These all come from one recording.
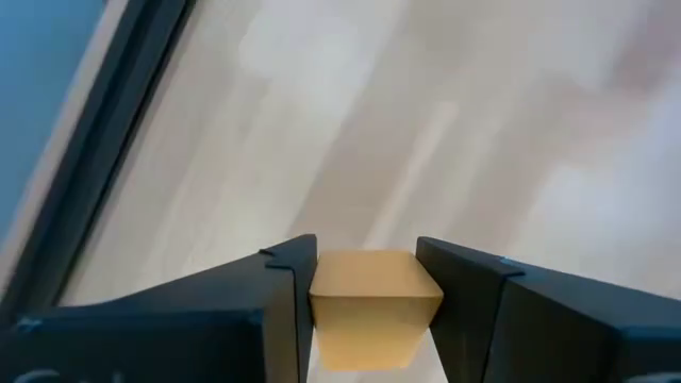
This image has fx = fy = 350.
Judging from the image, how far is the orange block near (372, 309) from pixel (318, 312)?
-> 0.014 m
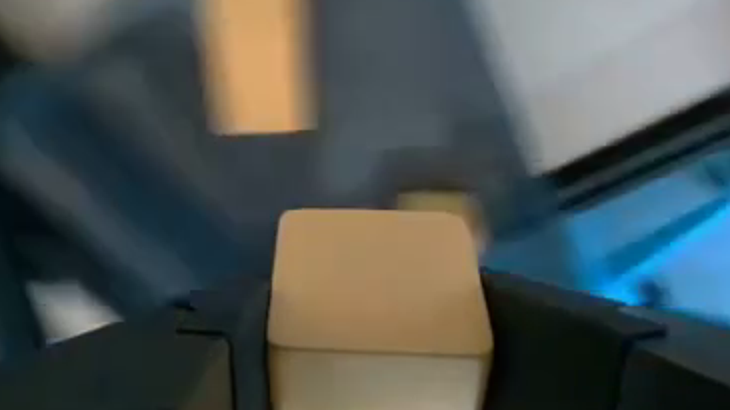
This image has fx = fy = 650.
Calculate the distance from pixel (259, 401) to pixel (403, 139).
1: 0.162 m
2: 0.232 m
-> 2
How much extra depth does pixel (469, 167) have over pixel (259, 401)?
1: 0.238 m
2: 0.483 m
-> 1
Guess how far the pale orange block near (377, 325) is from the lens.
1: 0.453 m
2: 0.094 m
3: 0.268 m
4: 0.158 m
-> 2
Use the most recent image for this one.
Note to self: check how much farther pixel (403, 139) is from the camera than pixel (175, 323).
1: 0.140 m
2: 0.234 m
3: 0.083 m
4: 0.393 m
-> 2
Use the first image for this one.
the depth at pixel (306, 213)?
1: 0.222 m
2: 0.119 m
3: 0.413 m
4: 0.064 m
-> 1
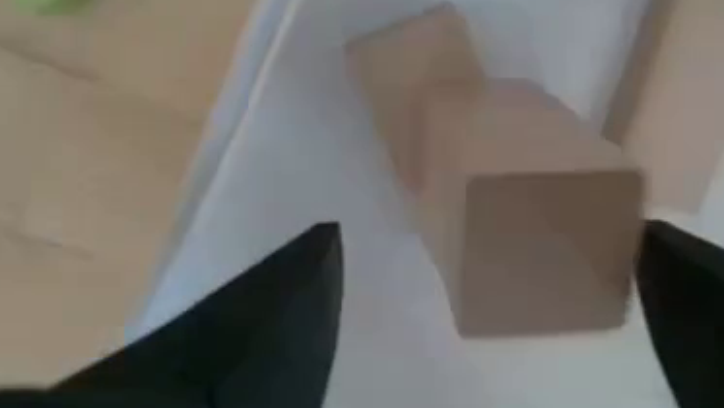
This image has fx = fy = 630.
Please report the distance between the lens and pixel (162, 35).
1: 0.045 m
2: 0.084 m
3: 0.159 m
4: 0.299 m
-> 3
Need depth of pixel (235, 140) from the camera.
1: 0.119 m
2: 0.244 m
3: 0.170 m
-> 3
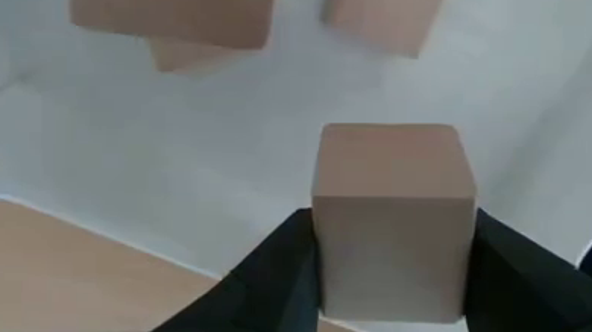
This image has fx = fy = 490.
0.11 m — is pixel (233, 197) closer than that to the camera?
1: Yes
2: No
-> 2
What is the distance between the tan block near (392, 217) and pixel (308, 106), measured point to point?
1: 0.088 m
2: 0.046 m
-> 1
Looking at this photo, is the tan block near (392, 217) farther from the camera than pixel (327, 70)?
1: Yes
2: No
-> 2
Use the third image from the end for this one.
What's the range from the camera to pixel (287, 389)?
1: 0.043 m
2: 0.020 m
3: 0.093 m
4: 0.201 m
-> 3
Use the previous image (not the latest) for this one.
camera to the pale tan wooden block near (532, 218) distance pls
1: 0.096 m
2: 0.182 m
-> 1
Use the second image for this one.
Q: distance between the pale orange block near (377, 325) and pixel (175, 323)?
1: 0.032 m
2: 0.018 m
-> 1
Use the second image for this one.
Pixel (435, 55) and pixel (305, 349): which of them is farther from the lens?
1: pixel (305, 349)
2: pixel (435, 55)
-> 2
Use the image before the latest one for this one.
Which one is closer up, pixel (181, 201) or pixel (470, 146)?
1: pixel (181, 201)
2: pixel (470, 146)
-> 2
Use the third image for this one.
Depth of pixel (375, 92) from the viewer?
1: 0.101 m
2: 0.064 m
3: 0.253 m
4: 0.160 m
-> 4
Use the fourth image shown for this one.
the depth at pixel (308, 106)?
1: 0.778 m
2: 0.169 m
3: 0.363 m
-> 2
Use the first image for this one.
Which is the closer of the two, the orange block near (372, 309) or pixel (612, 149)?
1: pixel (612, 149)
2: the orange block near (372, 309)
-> 2
